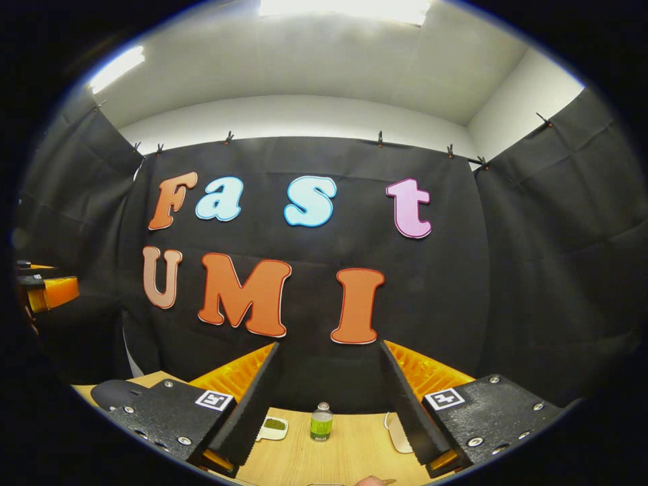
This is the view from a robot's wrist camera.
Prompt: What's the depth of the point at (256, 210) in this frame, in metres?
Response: Its depth is about 0.807 m.

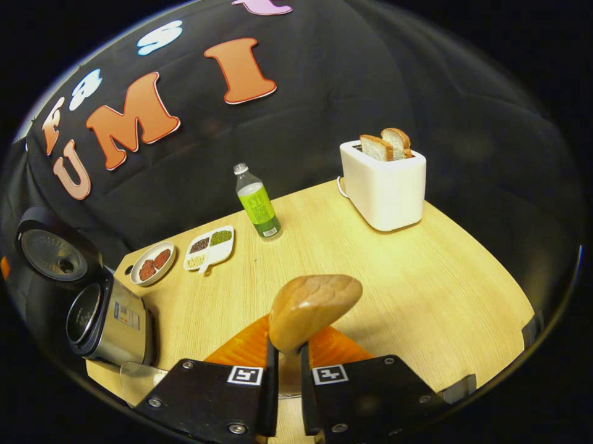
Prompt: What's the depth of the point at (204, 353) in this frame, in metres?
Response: Its depth is about 0.239 m.

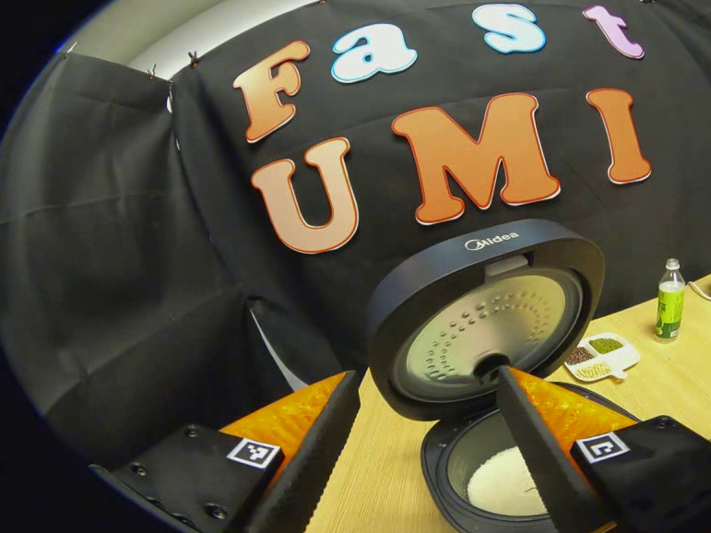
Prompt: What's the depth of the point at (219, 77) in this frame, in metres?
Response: Its depth is about 0.751 m.

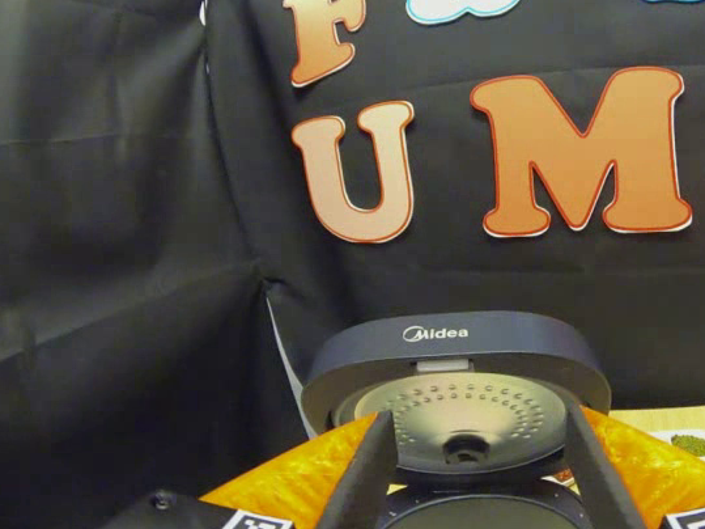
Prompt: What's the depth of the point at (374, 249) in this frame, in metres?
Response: Its depth is about 0.865 m.

